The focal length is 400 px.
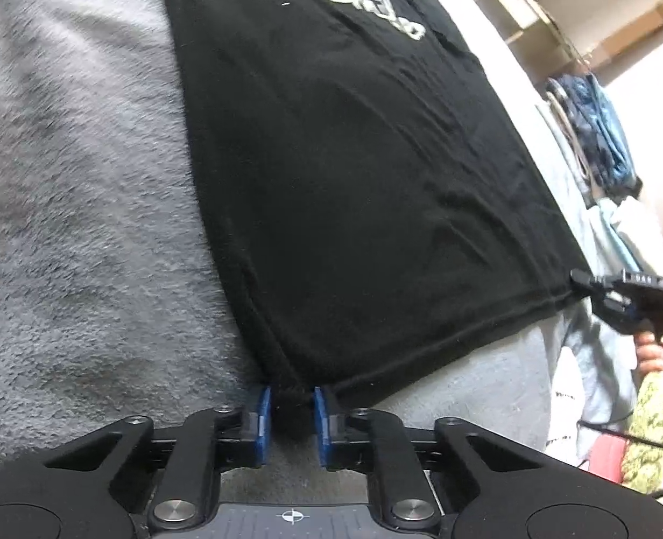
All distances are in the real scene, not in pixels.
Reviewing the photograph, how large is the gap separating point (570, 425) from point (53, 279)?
0.45 meters

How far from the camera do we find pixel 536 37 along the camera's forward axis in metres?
1.33

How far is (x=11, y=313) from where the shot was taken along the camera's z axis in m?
0.10

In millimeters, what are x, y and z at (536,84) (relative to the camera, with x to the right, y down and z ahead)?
(974, -874, 1579)

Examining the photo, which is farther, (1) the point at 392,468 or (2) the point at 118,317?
(2) the point at 118,317

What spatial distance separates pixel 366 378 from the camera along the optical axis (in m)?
0.18

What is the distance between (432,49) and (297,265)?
0.36 meters

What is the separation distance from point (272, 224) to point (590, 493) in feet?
0.50

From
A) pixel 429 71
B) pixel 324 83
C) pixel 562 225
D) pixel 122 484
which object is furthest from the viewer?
pixel 562 225

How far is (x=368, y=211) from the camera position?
214 mm

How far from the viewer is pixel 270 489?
0.13m

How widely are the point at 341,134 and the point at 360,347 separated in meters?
0.12

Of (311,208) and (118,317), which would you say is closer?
(118,317)

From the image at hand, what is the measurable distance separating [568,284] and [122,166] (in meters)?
0.45

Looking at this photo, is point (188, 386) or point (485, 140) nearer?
point (188, 386)

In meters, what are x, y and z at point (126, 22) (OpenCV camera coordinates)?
(-0.099, -0.127, 0.157)

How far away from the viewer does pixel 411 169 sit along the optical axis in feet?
0.84

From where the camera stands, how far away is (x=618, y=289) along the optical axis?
38.1 cm

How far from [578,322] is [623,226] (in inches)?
10.75

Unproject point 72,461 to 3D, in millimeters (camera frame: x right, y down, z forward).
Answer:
(-56, 42, 68)

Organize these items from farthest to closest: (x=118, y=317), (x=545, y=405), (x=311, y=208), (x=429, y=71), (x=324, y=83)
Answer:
(x=429, y=71)
(x=545, y=405)
(x=324, y=83)
(x=311, y=208)
(x=118, y=317)

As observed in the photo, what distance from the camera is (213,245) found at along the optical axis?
0.503 ft

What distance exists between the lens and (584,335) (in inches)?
16.80
